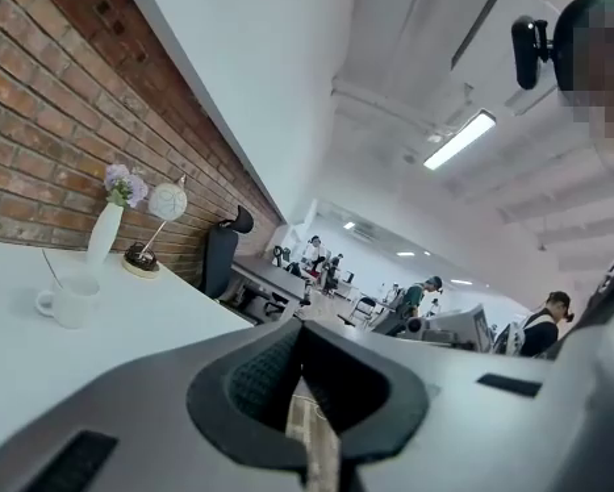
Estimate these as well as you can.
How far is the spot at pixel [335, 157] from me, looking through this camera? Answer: 3.59 m.
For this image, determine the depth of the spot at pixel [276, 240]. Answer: 3.41 m.
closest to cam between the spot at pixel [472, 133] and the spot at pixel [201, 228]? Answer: The spot at pixel [201, 228].
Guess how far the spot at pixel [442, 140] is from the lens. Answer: 1.89 m.
